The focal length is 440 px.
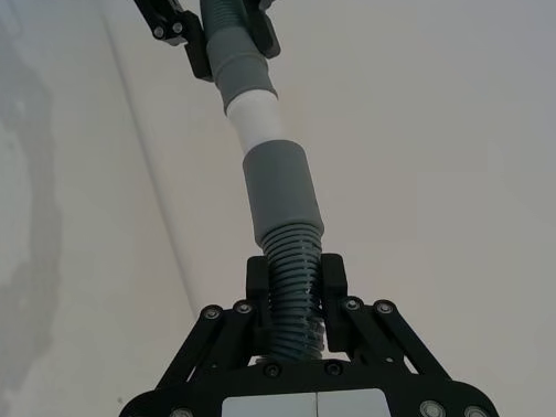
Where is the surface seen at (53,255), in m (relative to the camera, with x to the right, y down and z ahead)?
(-0.174, 0.036, 0.332)

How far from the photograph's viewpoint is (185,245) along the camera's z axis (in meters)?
0.52

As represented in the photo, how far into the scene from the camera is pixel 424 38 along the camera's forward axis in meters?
0.54

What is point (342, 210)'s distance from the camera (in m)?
0.52

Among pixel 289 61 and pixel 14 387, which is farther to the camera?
pixel 289 61

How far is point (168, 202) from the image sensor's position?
0.52 meters

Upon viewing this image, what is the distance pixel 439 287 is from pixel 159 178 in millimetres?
350

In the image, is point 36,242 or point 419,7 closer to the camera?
point 36,242

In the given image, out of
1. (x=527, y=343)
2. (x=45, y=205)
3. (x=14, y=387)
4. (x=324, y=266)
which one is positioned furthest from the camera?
(x=527, y=343)

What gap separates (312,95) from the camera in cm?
55.6

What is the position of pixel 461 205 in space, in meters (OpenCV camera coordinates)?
(0.211, -0.003, 0.496)

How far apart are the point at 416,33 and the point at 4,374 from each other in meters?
0.54

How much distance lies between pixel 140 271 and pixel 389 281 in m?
0.28

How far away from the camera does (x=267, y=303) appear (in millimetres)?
153

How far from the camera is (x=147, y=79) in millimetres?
571

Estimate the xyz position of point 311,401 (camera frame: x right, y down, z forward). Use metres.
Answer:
(0.008, 0.048, 0.105)

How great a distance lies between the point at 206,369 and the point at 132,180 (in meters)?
0.36

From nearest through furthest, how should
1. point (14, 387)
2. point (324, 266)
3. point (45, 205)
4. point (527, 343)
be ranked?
point (324, 266), point (14, 387), point (45, 205), point (527, 343)

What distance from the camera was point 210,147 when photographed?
56.5 cm

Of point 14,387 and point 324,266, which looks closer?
point 324,266

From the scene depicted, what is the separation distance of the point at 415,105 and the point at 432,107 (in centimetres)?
2.1

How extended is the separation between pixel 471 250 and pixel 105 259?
0.39 m

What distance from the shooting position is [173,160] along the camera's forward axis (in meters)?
0.55
